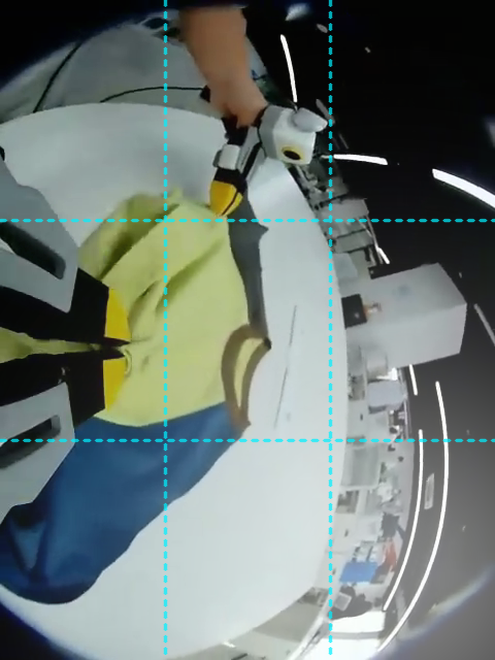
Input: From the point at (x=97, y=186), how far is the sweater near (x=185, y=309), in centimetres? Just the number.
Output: 15.6
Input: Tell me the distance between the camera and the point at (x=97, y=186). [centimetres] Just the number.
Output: 14.0
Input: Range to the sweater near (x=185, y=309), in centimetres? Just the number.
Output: 19.1
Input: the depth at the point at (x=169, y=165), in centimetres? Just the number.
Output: 23.0
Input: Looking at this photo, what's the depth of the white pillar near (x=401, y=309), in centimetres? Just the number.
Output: 217.0
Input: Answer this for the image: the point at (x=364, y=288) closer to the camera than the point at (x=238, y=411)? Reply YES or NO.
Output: NO
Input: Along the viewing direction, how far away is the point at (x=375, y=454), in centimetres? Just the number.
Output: 145.8
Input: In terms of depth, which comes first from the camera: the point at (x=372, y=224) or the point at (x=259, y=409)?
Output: point at (x=259, y=409)
